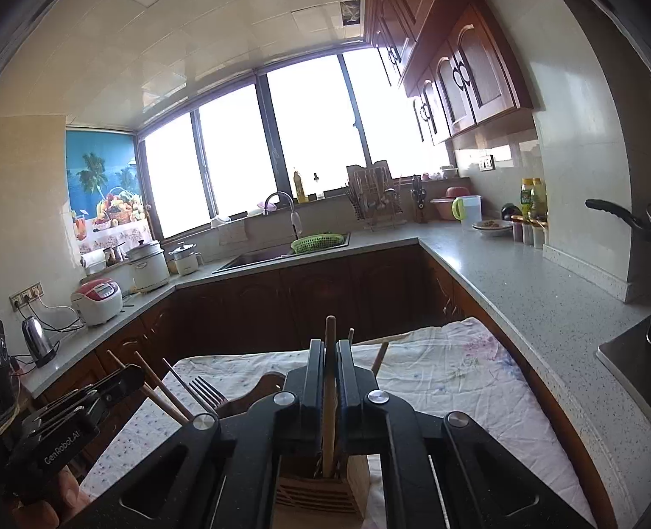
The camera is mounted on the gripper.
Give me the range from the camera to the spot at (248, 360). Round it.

0.6 m.

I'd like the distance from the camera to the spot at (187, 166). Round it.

2.0 m.

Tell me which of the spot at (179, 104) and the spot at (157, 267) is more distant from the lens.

The spot at (179, 104).

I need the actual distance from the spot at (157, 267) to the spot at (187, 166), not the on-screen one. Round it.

1.0 m.

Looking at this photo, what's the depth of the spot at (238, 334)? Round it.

1.5 m.

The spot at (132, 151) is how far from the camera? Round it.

1.8 m.

